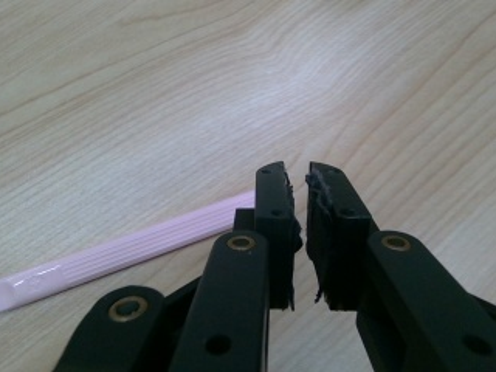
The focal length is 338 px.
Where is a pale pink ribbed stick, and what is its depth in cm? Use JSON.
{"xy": [114, 256], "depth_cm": 13.7}
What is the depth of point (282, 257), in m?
0.079
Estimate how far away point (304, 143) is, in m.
0.157
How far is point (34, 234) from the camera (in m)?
0.134
